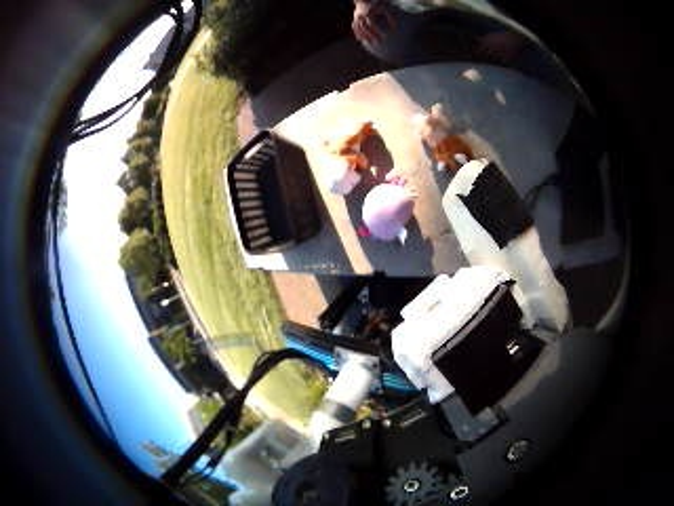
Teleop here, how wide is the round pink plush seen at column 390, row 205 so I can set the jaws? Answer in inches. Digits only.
4.3
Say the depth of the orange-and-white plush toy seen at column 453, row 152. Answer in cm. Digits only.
23.9
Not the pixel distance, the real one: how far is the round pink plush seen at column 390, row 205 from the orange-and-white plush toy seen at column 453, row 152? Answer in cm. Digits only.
17.5
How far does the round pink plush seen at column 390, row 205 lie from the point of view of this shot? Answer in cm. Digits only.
31.8
